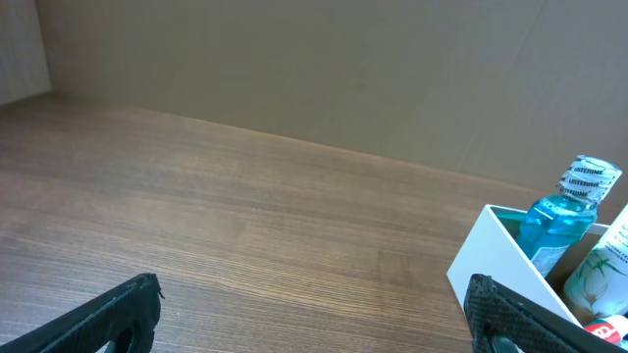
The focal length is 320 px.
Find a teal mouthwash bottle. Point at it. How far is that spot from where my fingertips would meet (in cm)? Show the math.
Where the fingertips would meet: pixel (311, 290), depth ≈ 9.5 cm
Teal mouthwash bottle: pixel (561, 216), depth ≈ 26.4 cm
Ahead = object depth - fingertip depth = 26.4 - 9.5 = 16.9 cm
Right of the fingertips ≈ 20.9 cm
Down from the fingertips ≈ -0.1 cm
Straight-line distance = √(ahead² + right² + down²) = √(16.9² + 20.9² + (-0.1)²) = 26.9 cm
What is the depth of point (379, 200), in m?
0.48
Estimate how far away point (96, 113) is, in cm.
56.1
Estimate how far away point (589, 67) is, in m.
0.52
